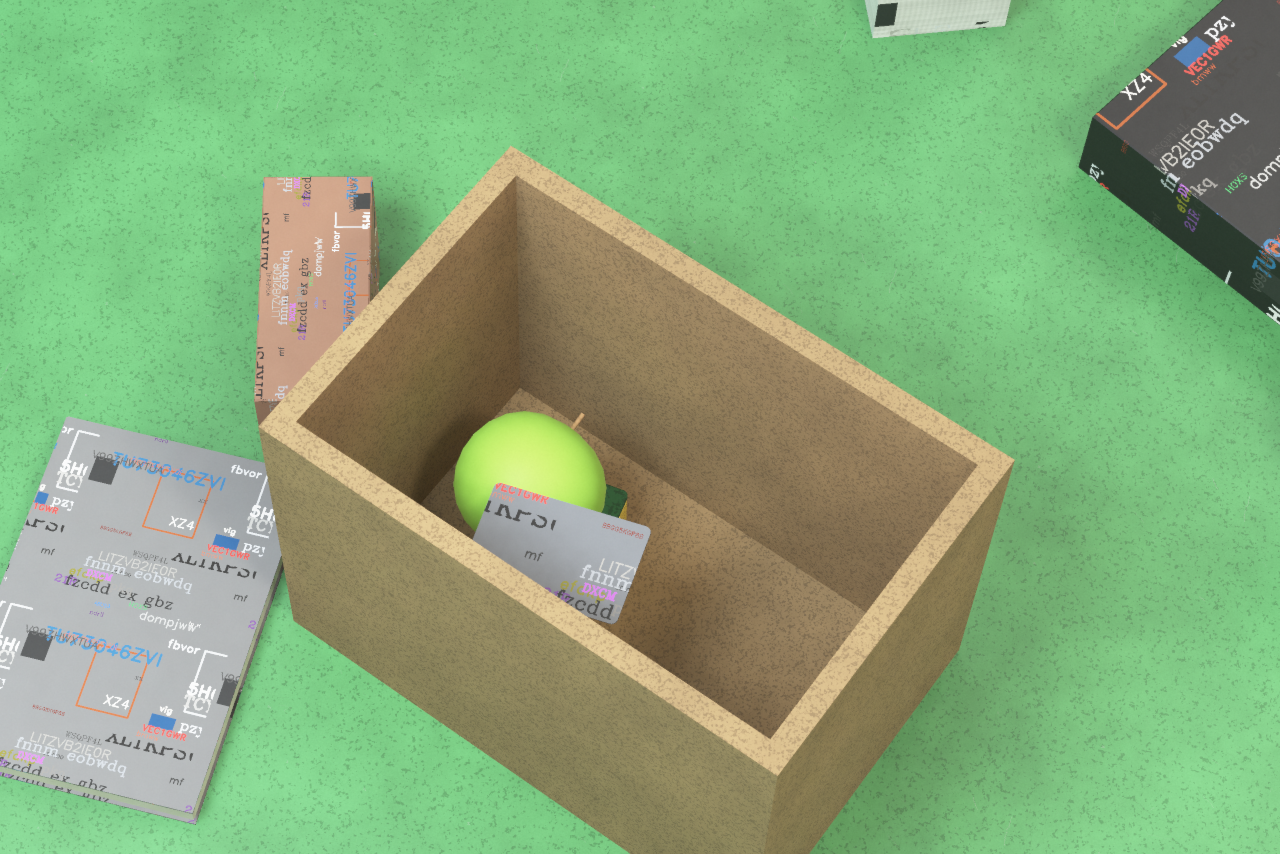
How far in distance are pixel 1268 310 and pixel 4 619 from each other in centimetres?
73.2

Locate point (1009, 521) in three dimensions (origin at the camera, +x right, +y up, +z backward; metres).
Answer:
(0.205, -0.052, -1.644)

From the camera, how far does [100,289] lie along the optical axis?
66.93 inches

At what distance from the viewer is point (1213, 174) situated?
5.555 ft

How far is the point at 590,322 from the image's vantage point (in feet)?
5.102

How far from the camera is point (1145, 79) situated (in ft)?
5.655

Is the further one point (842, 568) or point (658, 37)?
point (658, 37)

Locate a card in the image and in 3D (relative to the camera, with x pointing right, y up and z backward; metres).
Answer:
(565, 548), at (-0.038, -0.061, -1.497)

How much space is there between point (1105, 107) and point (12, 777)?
28.34 inches

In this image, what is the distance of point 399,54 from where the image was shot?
1784mm

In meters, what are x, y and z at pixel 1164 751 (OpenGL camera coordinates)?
(0.280, -0.173, -1.581)

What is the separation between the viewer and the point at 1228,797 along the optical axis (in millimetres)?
1569

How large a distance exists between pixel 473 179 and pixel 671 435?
23.8 cm

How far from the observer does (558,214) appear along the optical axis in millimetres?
1486

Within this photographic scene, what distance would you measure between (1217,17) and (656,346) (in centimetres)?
44.4

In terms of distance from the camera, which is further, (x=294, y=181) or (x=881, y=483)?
(x=294, y=181)

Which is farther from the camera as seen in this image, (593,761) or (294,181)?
(294,181)

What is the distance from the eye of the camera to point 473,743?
1.570m
